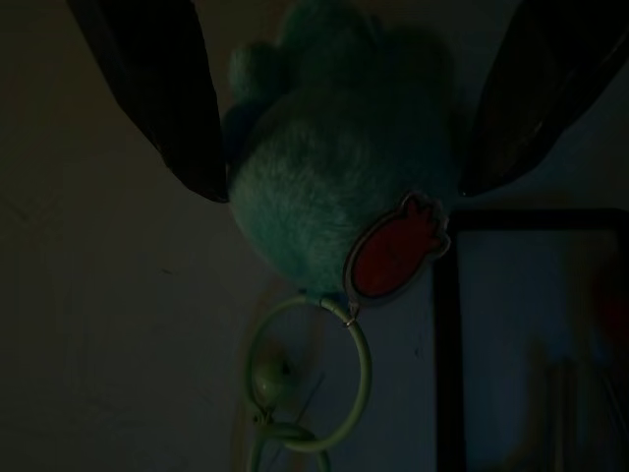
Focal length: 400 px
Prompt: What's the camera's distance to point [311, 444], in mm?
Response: Somewhere near 101 mm.

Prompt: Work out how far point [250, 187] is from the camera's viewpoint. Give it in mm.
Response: About 105 mm.

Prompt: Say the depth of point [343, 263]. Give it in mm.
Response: It's roughly 105 mm from the lens.

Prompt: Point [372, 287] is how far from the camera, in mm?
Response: Somewhere near 103 mm.

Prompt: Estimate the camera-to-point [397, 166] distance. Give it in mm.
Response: Close to 91 mm.

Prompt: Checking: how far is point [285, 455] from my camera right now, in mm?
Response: Its depth is about 110 mm.

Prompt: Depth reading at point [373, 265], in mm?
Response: Roughly 100 mm from the viewpoint.

